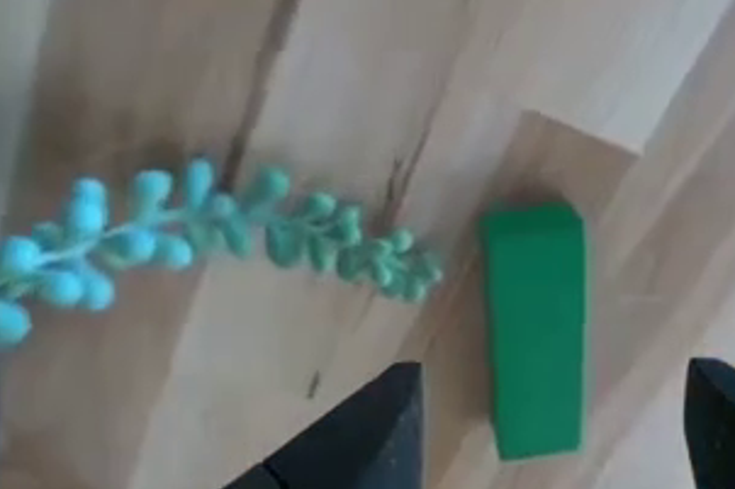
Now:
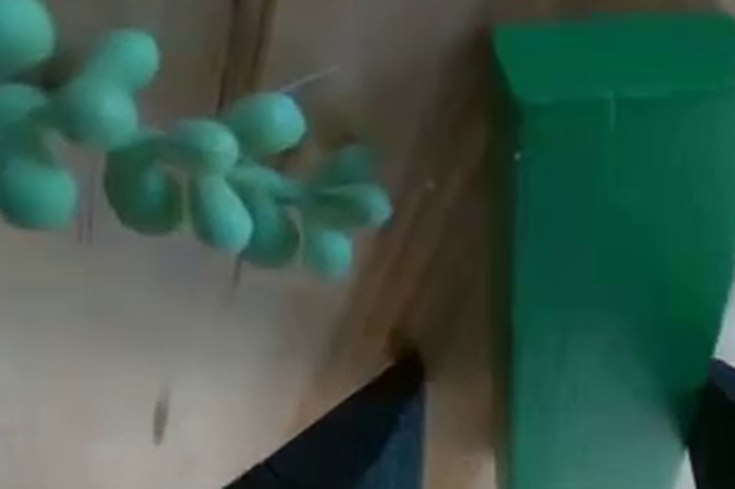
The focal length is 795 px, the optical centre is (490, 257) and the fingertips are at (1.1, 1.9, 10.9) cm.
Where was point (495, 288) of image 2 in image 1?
[484, 313]
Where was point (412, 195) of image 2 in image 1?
[449, 273]
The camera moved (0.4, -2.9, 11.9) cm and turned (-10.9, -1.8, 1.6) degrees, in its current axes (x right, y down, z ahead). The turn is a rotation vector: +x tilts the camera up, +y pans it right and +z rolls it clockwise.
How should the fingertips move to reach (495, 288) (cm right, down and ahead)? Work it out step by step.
Same point in image 1: (484, 313)
Lens distortion: small
Corrected for the turn = (484, 313) rotated by (10.9, 1.8, -1.6) degrees = (509, 161)
Parallax in y = 161 - 288 = -127 px
Pixels from centre = 161 - 257 = -96 px
Depth = (focal length × move down - pixels from centre × move ahead) / parallax = (795 × (-2.9) - (-96) × 11.9) / (-127) = (-2305.5 - (-1142.4)) / (-127) = -1163.1 / (-127) = 9.2 cm
Right of the camera = (x - centre x) × depth / focal length = (495 - 490) × 9.2 / 795 = 0.1 cm
Down from the camera = (y - centre y) × depth / focal length = (288 - 257) × 9.2 / 795 = 0.4 cm
Offset = (right, down, depth) - fingertips = (0.1, 0.4, 9.2) - (1.1, 1.9, 10.9) = (-1.0, -1.5, -1.7) cm
Between the fingers? no
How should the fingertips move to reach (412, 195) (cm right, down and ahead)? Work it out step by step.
Same point in image 1: (449, 273)
Lens distortion: small
Corrected for the turn = (449, 273) rotated by (10.9, 1.8, -1.6) degrees = (472, 121)
Parallax in y = 121 - 195 = -74 px
Pixels from centre = 121 - 257 = -136 px
Depth = (focal length × move down - pixels from centre × move ahead) / parallax = (795 × (-2.9) - (-136) × 11.9) / (-74) = (-2305.5 - (-1618.4)) / (-74) = -687.1 / (-74) = 9.3 cm
Right of the camera = (x - centre x) × depth / focal length = (412 - 490) × 9.3 / 795 = -0.9 cm
Down from the camera = (y - centre y) × depth / focal length = (195 - 257) × 9.3 / 795 = -0.7 cm
Offset = (right, down, depth) - fingertips = (-0.9, -0.7, 9.3) - (1.1, 1.9, 10.9) = (-2.0, -2.6, -1.6) cm
Between the fingers? no
